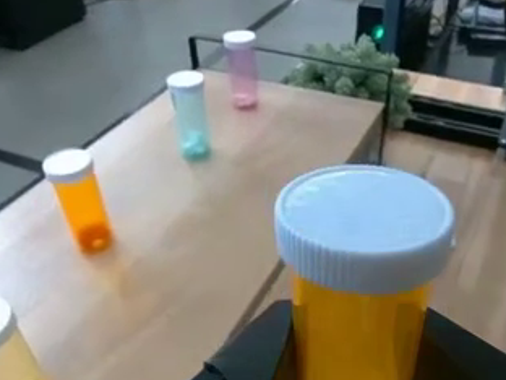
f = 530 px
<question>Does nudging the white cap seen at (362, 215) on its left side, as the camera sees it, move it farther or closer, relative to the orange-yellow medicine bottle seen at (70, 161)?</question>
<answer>Farther.</answer>
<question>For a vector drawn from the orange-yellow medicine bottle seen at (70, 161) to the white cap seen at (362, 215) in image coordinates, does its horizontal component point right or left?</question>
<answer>Right.</answer>
